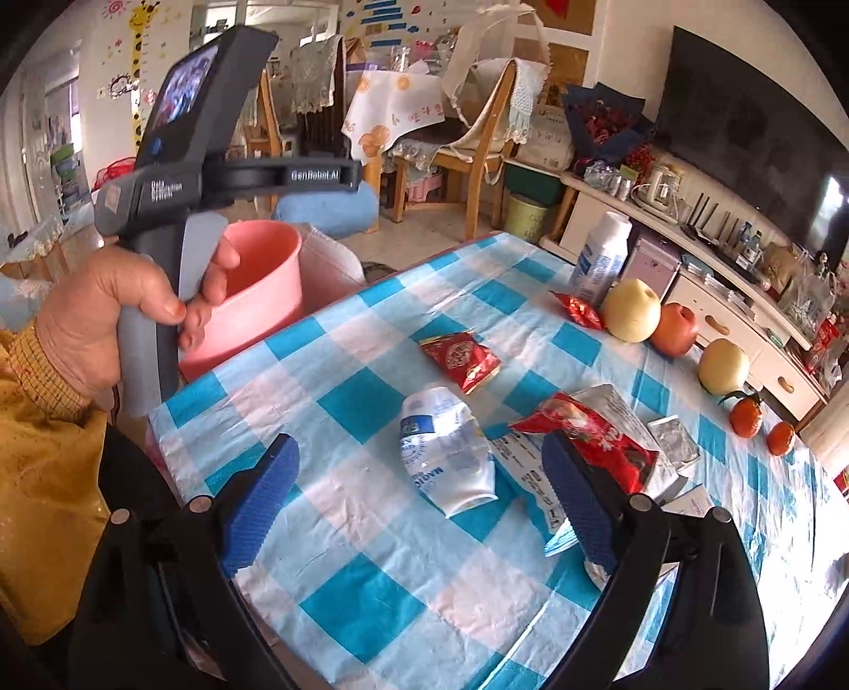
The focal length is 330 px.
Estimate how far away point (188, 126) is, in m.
0.089
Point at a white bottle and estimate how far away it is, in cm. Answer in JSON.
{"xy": [603, 257], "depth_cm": 34.4}
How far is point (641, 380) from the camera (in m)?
0.317
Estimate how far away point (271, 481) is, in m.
0.089
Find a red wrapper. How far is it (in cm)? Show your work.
Pixel: (467, 362)
Edge pixels: (444, 371), (475, 340)
Size in pixels = √((475 − 444)² + (371 − 340)²) = 44 px
Actual size ≈ 3.8 cm
Depth = focal length × actual size / size in pixels = 330 × 3.8 / 44 = 28.5 cm
